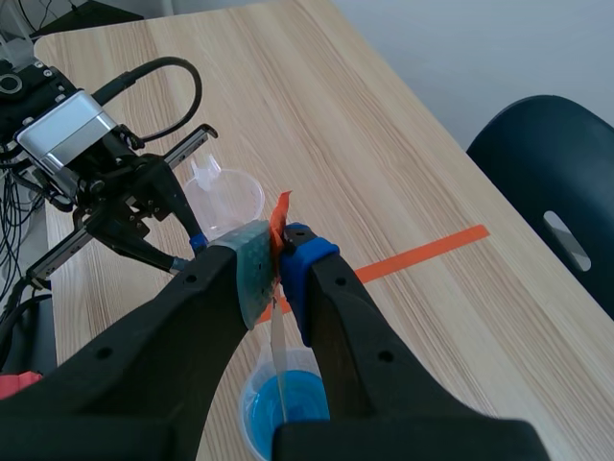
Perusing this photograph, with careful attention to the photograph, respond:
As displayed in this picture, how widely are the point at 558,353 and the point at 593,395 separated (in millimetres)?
50

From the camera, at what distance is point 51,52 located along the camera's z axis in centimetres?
67.1

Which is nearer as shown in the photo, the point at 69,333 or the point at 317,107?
the point at 69,333

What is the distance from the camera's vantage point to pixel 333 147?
58.9cm

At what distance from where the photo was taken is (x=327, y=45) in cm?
74.1

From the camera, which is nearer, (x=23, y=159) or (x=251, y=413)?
(x=23, y=159)

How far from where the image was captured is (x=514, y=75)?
978 millimetres

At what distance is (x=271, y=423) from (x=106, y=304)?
0.235 metres

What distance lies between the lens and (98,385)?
57 millimetres

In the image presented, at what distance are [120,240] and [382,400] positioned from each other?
254 mm

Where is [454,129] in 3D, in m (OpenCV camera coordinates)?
(0.451, -0.318, 1.196)

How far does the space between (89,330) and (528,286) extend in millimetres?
527

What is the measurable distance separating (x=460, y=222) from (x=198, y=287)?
1.636 ft

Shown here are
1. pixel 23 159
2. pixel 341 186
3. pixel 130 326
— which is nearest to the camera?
pixel 130 326

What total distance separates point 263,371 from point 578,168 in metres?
0.512

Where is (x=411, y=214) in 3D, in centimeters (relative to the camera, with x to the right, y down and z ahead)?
(13.7, -2.0, 52.7)

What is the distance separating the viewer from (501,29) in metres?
0.923

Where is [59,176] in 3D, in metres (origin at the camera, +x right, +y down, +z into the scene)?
(-0.172, -0.035, 0.250)

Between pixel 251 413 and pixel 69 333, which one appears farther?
pixel 69 333

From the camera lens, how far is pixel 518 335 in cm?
44.0

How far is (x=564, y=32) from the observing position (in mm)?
858

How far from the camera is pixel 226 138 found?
0.584 metres

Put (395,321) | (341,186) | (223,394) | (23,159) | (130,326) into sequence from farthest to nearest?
(341,186) > (395,321) > (223,394) > (23,159) > (130,326)
